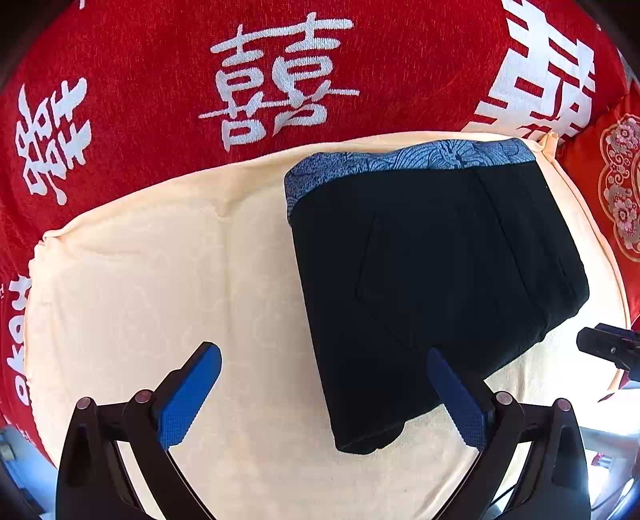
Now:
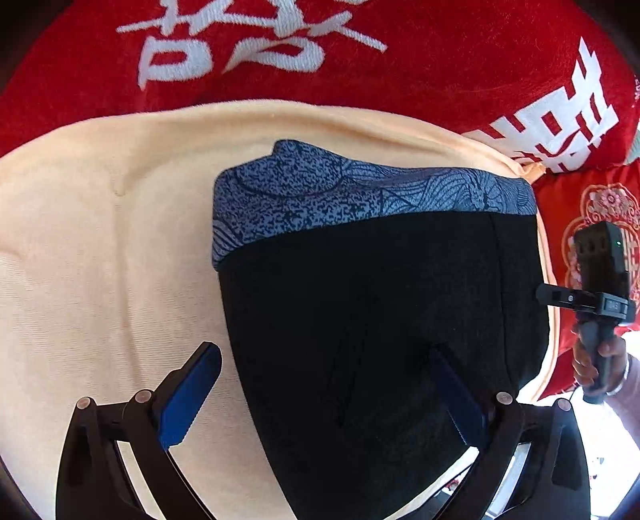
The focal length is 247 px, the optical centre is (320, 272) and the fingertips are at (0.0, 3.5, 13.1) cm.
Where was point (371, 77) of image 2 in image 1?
[359, 113]
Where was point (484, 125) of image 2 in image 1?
[471, 115]
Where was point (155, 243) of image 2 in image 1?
[248, 241]
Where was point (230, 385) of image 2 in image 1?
[300, 325]
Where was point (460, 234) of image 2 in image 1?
[445, 189]
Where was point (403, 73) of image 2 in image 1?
[377, 103]
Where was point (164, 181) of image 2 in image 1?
[251, 205]
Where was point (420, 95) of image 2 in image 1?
[402, 113]
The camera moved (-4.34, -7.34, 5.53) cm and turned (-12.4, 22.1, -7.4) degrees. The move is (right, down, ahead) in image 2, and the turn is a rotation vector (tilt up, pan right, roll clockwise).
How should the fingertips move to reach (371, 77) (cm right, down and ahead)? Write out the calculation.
In image 1: (359, 113)
Lens distortion: significant, but it mostly cancels in the depth
Without the rotation = (359, 113) rotated by (12.4, -22.1, 7.4) degrees = (289, 26)
Parallax in x = 289 - 371 = -82 px
Pixels from centre = 289 - 320 = -31 px
Depth = (focal length * move right - pixels from centre * move ahead) / parallax = (247 * (-4.34) - (-31) * 5.53) / (-82) = (-1071.98 - (-171.43)) / (-82) = -900.55 / (-82) = 11.0 cm
Right of the camera: about 3.0 cm
Down from the camera: about -11.6 cm
From the fingertips = (right, down, depth) - fingertips = (3.0, -11.6, 11.0) - (0.0, 3.5, 13.1) = (3.0, -15.1, -2.1) cm
Between the fingers? no
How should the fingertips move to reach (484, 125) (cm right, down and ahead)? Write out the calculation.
In image 1: (471, 115)
Lens distortion: too large to triangulate
Estimated depth: about 18.1 cm
Right of the camera: about 17.2 cm
Down from the camera: about -15.4 cm
From the fingertips = (right, down, depth) - fingertips = (17.2, -15.4, 18.1) - (0.0, 3.5, 13.1) = (17.2, -18.9, 5.0) cm
Between the fingers? no
